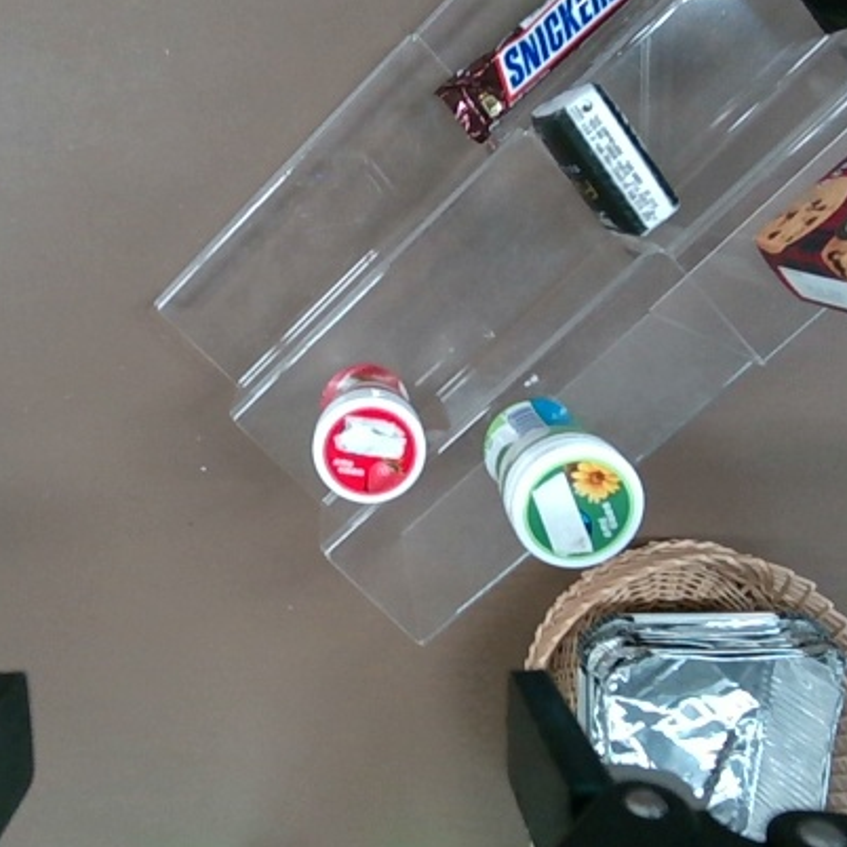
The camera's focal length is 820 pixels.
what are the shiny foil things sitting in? the shiny foil things are in a woven basket.
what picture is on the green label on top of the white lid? a yellow-orange flower
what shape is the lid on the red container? round, like a circle
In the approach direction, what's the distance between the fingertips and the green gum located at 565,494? 176 mm from the fingertips.
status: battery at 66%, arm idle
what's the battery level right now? the battery is at 66%.
